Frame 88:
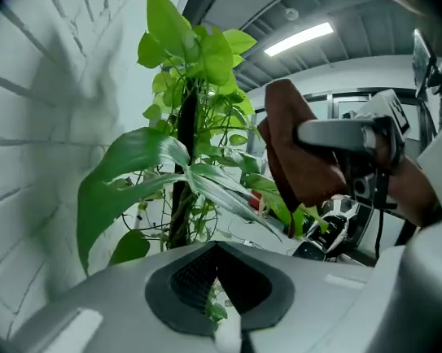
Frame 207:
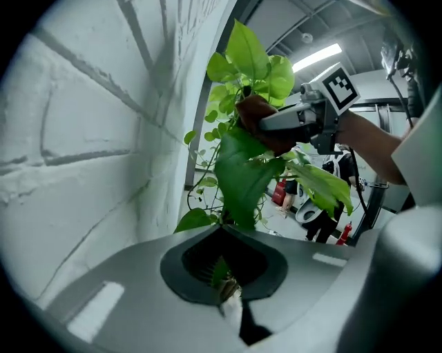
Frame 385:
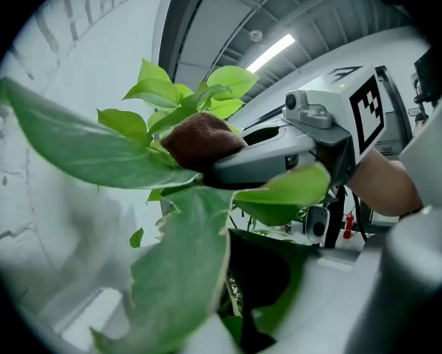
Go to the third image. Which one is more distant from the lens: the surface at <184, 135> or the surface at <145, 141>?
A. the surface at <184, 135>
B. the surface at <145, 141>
B
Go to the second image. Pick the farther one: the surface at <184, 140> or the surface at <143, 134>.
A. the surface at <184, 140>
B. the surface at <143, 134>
A
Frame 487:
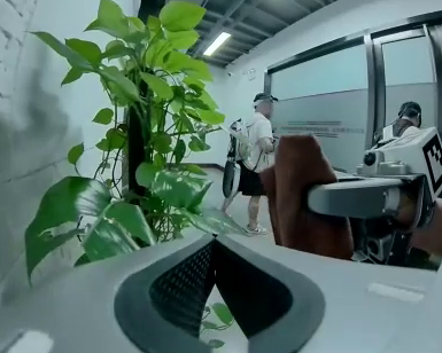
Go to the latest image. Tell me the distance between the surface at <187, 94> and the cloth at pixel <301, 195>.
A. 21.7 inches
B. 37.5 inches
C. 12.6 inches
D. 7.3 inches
A
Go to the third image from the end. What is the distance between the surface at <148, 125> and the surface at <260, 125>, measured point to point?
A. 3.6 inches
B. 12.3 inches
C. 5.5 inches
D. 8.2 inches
D
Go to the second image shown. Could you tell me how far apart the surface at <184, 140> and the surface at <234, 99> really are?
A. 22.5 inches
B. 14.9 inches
B
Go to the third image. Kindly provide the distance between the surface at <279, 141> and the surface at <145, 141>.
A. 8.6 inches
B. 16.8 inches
A
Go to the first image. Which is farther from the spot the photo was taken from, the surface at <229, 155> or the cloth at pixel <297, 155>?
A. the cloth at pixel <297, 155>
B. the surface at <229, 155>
B
